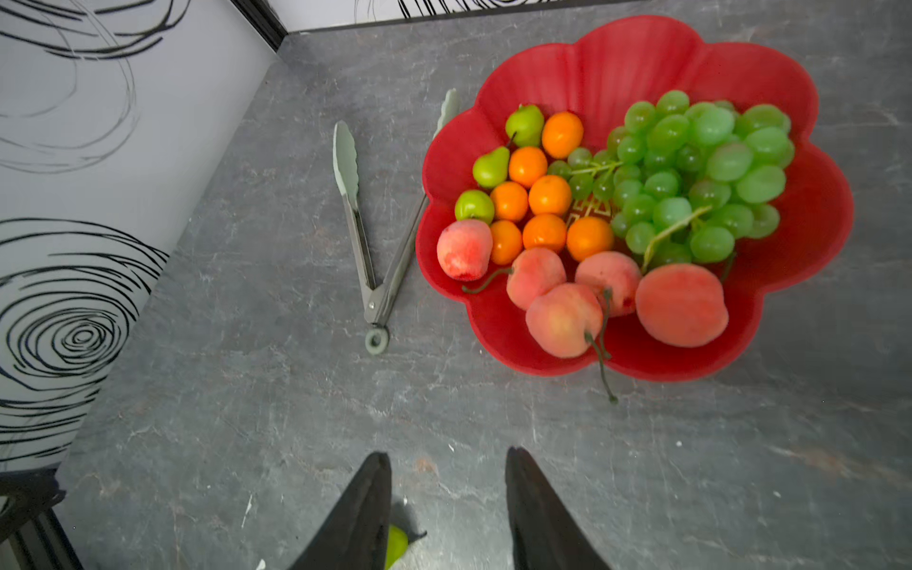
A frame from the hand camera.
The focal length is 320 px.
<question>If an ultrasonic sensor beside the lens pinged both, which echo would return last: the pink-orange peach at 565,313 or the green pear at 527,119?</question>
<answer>the green pear</answer>
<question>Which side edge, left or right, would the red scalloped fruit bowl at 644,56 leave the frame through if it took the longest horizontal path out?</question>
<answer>left</answer>
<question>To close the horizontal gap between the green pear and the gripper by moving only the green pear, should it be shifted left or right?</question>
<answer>left</answer>
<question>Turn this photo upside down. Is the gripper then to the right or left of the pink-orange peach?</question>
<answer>right</answer>
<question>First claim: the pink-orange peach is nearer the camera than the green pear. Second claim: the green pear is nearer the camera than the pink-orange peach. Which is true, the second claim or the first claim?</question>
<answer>the first claim</answer>
